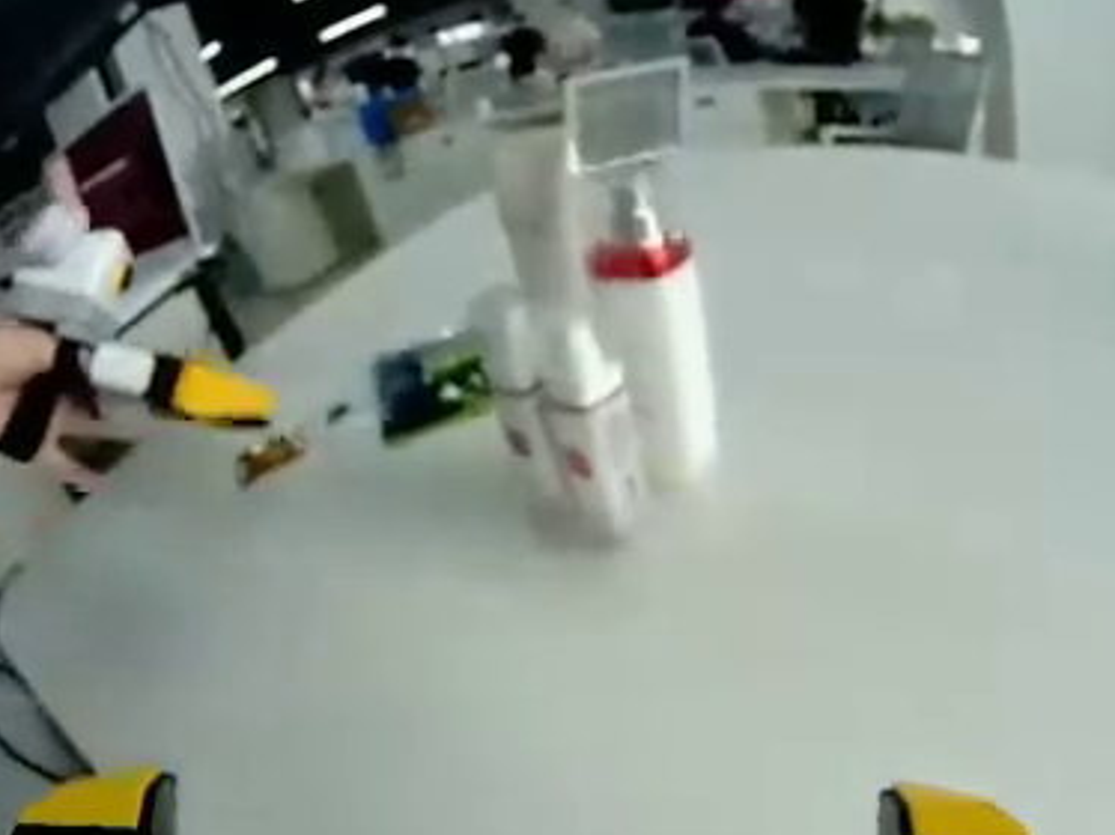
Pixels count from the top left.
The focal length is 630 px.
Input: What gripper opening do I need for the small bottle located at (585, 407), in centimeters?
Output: It measures about 3.6 centimeters.
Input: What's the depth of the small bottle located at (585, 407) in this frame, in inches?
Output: I'd say 9.8 inches.
